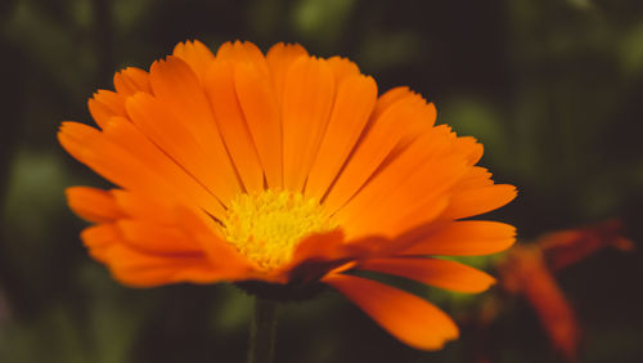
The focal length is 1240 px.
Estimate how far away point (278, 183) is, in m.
0.187
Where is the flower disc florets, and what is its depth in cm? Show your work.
Position in the image: (273, 224)
Opposite edges: (224, 232), (327, 216)
Size in pixels = √((327 - 224)² + (232 - 216)²) = 104 px
Actual size ≈ 1.5 cm
Distance = focal length · actual size / size in pixels = 1240 · 1.5 / 104 = 17.9 cm
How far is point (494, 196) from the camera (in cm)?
15.4
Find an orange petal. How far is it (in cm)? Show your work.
Position in the image: (189, 108)
Opposite edges: (162, 62), (233, 183)
Size in pixels = √((233 - 162)² + (183 - 62)²) = 140 px
Actual size ≈ 1.8 cm
Distance = focal length · actual size / size in pixels = 1240 · 1.8 / 140 = 15.9 cm
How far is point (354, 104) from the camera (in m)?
0.165
